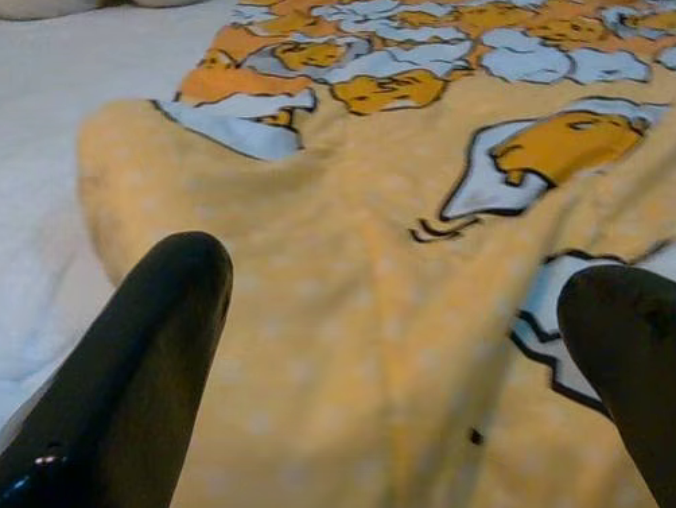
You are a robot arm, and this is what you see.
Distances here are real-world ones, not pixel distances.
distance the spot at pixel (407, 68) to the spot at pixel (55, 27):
28.2 in
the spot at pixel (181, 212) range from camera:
11.2 in
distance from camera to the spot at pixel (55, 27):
38.6 in
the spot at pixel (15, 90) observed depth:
27.2 in
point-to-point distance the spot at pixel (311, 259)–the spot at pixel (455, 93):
12.4 in
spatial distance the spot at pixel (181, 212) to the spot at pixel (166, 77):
18.7 in
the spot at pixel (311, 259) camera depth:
12.4 in
